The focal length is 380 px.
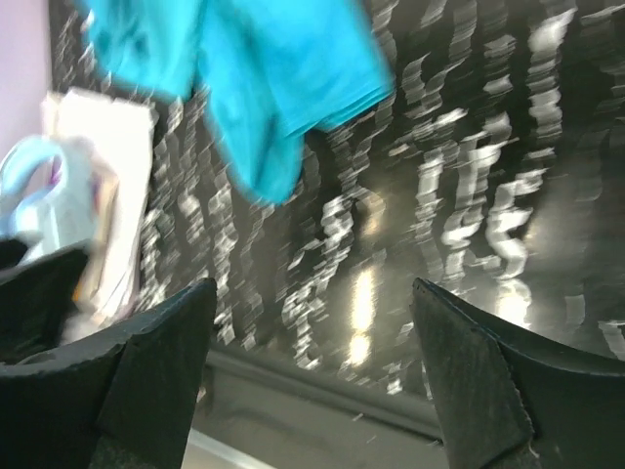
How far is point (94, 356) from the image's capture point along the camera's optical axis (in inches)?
3.01

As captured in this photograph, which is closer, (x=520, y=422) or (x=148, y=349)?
(x=520, y=422)

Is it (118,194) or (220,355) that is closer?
(220,355)

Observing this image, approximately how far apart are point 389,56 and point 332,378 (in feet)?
1.165

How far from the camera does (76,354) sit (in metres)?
0.078

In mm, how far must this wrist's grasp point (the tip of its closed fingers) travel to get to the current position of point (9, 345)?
181

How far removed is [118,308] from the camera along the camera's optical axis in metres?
0.580

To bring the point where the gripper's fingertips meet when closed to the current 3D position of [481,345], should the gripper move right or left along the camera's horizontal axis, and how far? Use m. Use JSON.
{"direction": "right", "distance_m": 0.040}

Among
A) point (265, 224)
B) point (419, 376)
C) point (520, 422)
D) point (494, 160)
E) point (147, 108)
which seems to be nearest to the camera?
point (520, 422)

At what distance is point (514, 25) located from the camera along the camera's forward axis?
323 millimetres

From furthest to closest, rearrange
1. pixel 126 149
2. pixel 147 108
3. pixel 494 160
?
pixel 126 149 → pixel 147 108 → pixel 494 160

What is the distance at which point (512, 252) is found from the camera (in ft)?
1.134

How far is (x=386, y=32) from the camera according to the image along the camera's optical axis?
1.221 ft

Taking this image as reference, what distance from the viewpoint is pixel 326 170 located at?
16.52 inches

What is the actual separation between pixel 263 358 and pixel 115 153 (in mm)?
371

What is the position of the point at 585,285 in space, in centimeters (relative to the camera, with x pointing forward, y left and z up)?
(32.3, -23.0, -4.0)

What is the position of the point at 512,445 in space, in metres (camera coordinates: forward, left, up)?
(0.075, -0.039, -0.041)

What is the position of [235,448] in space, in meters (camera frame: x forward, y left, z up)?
(0.530, 0.113, -0.294)

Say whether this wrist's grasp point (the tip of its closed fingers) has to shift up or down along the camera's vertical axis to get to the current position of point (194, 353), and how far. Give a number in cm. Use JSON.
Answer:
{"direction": "down", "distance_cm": 1.8}

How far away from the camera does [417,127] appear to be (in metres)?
0.370

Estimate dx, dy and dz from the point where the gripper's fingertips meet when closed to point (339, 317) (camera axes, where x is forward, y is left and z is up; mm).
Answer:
(285, -28, -69)

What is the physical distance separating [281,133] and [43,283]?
270 mm

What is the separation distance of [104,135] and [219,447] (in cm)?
48.9

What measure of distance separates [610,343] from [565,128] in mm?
185

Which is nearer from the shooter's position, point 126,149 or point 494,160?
point 494,160

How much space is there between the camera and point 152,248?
561 mm

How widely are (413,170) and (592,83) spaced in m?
0.157
